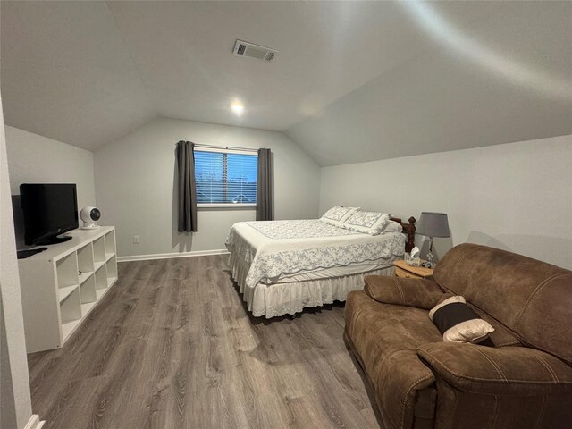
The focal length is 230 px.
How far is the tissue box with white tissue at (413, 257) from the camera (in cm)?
238.5
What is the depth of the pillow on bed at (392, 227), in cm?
295.3
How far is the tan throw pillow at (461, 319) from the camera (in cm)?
134.2
